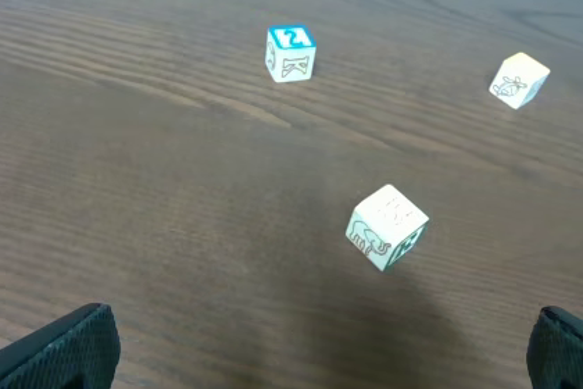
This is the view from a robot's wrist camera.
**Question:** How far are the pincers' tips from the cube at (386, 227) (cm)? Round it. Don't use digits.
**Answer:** fourteen centimetres

